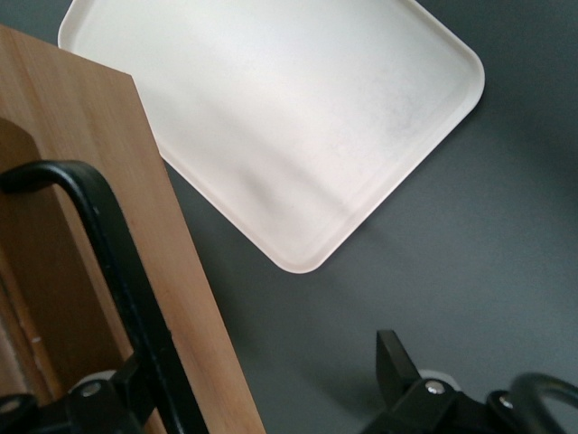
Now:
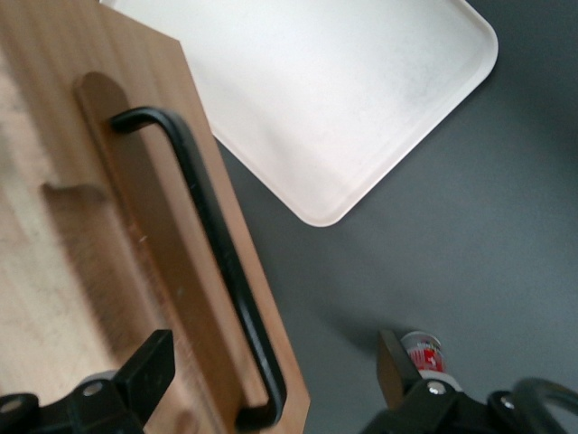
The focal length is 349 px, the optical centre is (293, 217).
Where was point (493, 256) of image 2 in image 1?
[494, 302]
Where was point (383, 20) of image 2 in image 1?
[359, 49]
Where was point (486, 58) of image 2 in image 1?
[472, 87]
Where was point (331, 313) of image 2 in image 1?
[317, 369]
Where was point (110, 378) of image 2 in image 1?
on the gripper
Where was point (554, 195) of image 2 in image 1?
[556, 234]
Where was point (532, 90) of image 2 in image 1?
[524, 121]
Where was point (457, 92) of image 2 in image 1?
[443, 124]
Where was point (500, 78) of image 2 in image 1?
[489, 108]
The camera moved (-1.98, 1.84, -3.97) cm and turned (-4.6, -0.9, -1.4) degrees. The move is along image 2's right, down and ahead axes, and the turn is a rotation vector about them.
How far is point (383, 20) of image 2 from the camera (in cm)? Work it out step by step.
In image 1: (359, 49)
Lens distortion: small
With the camera's turn undone = (359, 49) rotated by (4.6, 0.9, 1.4) degrees = (372, 14)
Disparity in x = 372 - 383 = -11 px
Pixels from centre = 372 - 293 = 79 px
Depth = (focal length * move right - pixels from centre * move ahead) / disparity = (349 * (-1.98) - 79 * (-3.97)) / (-11) = (-691.02 - (-313.63)) / (-11) = -377.39 / (-11) = 34.3 cm
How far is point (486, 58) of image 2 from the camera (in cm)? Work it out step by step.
In image 1: (472, 87)
Lens distortion: small
With the camera's turn undone = (472, 87) rotated by (4.6, 0.9, 1.4) degrees = (489, 58)
Disparity in x = 489 - 486 = 3 px, too small to triangulate
Depth: about 33.1 cm
